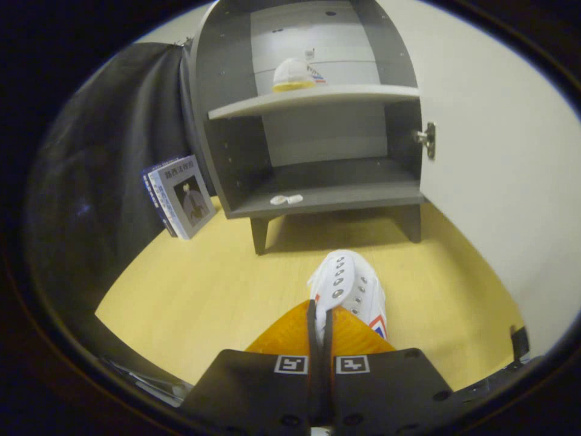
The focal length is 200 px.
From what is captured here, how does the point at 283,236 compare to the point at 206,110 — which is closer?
the point at 206,110

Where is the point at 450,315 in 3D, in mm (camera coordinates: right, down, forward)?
(226, 165, 183)

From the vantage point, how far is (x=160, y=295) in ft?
1.120

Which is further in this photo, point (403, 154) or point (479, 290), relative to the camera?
point (403, 154)

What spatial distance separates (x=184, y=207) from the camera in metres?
0.538

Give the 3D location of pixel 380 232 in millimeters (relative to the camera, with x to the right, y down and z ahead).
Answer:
(197, 35, 402)

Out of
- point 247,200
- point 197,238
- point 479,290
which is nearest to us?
point 479,290

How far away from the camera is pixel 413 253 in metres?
0.321

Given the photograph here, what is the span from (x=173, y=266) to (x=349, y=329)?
1.576 ft

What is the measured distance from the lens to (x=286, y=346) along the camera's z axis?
8.2 centimetres

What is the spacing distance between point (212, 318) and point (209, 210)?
44.6cm

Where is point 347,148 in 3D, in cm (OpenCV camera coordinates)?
(16.2, -23.8, 53.8)

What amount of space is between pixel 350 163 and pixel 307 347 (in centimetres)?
50.3

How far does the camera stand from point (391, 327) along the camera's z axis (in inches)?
8.10

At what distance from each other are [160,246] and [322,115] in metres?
0.668

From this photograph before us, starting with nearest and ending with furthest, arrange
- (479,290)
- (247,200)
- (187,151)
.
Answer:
(479,290)
(247,200)
(187,151)

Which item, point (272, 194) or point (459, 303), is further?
point (272, 194)

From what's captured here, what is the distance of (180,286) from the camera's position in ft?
1.181

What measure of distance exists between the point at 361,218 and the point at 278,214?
239mm

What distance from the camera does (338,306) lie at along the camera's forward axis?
0.422 feet

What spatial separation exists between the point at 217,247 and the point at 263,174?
0.243 meters

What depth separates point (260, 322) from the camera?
0.861 feet

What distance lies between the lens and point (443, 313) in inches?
7.51
